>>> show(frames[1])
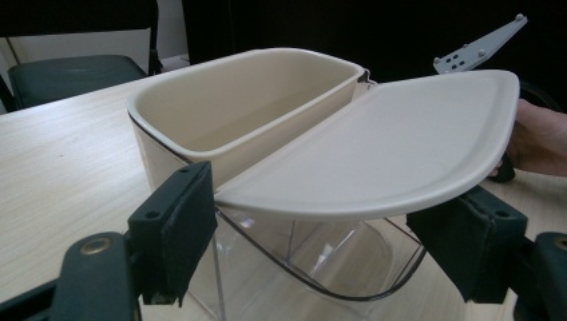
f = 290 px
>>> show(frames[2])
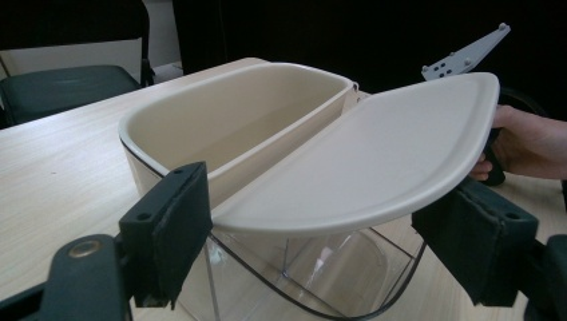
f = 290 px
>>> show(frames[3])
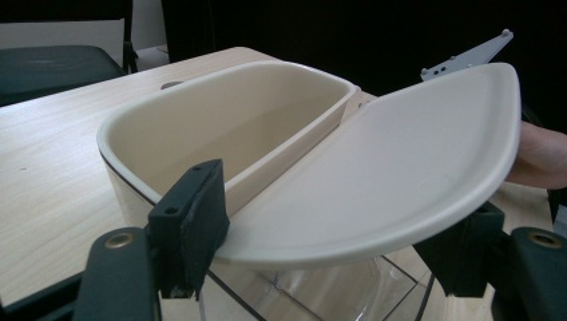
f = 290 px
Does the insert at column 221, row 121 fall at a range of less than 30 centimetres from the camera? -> yes
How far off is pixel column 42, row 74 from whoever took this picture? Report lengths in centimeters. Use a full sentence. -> From the lens, pixel column 42, row 74 is about 92.0 centimetres away.
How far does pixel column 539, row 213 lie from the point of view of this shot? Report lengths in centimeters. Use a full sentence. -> The camera is separated from pixel column 539, row 213 by 34.6 centimetres.
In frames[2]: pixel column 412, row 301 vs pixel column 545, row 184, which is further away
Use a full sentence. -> Seen from the camera, of pixel column 412, row 301 and pixel column 545, row 184 the further one is pixel column 545, row 184.
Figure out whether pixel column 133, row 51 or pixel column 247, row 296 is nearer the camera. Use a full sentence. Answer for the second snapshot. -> From the camera's viewpoint, the closer of pixel column 247, row 296 and pixel column 133, row 51 is pixel column 247, row 296.
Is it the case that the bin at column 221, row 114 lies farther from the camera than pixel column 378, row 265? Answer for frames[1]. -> no
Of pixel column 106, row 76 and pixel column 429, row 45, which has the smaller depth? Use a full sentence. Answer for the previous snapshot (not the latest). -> Of pixel column 429, row 45 and pixel column 106, row 76, the one nearer the lens is pixel column 429, row 45.
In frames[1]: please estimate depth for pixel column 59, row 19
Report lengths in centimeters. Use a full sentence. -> From the lens, pixel column 59, row 19 is about 80.4 centimetres away.
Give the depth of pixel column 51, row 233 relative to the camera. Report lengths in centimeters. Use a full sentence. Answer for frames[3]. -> The estimated depth of pixel column 51, row 233 from the camera is 23.3 centimetres.
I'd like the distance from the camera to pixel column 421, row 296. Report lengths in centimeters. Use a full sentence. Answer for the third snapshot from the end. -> Measured from the camera, pixel column 421, row 296 is 22.4 centimetres away.
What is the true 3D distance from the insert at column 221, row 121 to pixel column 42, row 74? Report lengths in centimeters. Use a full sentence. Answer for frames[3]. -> A straight line from the insert at column 221, row 121 to pixel column 42, row 74 would be 105.7 centimetres long.
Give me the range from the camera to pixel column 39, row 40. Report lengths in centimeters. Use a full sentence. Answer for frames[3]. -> The camera sees pixel column 39, row 40 at a depth of 135.4 centimetres.
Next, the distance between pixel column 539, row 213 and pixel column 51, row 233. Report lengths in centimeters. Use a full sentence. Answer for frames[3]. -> Going straight from pixel column 539, row 213 to pixel column 51, row 233 covers 50.8 centimetres.
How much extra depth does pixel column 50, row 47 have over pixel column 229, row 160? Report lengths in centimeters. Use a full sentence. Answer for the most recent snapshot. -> Compared with pixel column 229, row 160, pixel column 50, row 47 is farther from the lens by 86.9 centimetres.
